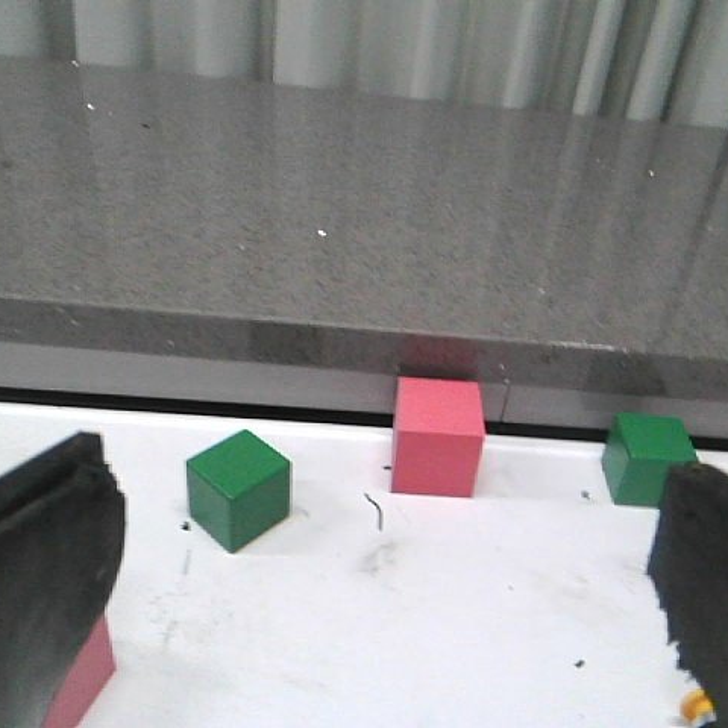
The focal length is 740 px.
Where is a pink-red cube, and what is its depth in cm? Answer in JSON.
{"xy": [440, 428], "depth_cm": 49.6}
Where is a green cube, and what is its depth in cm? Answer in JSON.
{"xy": [238, 481], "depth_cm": 45.5}
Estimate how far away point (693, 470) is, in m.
0.09
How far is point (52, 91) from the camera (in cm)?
92.5
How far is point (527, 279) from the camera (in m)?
0.61
